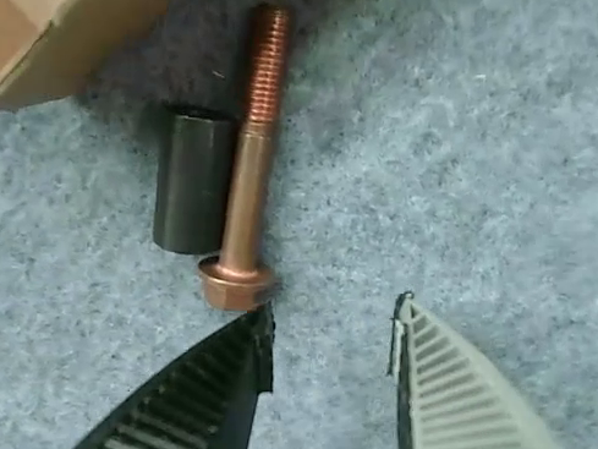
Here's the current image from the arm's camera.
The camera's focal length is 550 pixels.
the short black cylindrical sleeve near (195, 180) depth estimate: 13.2 cm
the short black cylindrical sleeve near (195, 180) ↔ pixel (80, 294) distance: 5.8 cm
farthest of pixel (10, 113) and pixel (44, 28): pixel (10, 113)
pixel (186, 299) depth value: 15.9 cm
